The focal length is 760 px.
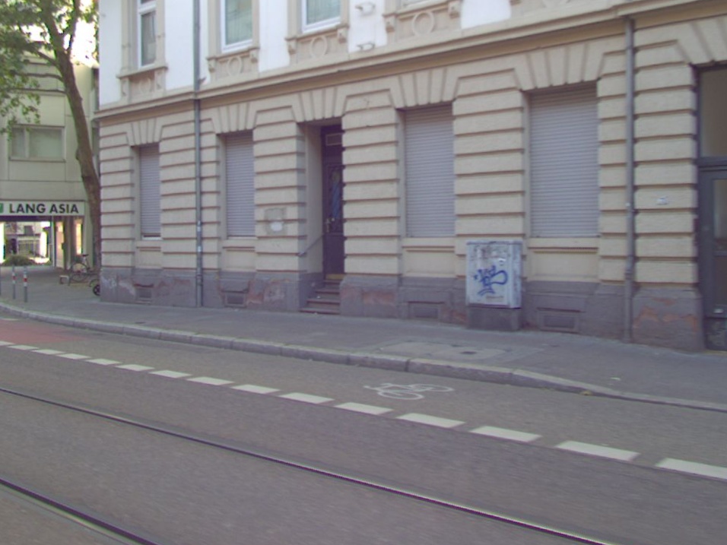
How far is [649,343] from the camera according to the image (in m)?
10.2

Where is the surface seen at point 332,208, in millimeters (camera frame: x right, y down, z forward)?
(-596, -1196, 14495)

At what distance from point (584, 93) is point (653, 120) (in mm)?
1248

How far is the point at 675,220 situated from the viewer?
32.6ft

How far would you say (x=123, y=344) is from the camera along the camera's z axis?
37.5ft

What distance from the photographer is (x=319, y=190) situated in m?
14.4

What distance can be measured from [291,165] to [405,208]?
2.61 meters

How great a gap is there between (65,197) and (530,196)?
82.7ft

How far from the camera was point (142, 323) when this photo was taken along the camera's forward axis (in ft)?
43.7

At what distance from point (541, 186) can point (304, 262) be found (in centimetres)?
474

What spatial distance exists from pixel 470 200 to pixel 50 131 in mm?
24815

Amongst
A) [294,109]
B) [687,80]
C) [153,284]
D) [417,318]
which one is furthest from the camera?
[153,284]

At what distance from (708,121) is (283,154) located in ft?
24.1

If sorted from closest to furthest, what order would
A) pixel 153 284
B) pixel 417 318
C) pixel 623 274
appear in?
pixel 623 274
pixel 417 318
pixel 153 284

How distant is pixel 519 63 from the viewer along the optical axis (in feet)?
36.7

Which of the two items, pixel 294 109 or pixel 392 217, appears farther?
pixel 294 109

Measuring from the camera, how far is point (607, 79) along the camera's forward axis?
10425 mm

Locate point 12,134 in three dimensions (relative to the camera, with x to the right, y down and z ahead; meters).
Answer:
(-12.92, -4.93, 26.94)

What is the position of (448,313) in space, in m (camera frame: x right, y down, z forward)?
(1.33, 0.62, 12.10)

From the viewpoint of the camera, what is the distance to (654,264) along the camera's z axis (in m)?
10.1

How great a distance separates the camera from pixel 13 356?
9.92m

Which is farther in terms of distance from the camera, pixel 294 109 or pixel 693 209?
pixel 294 109
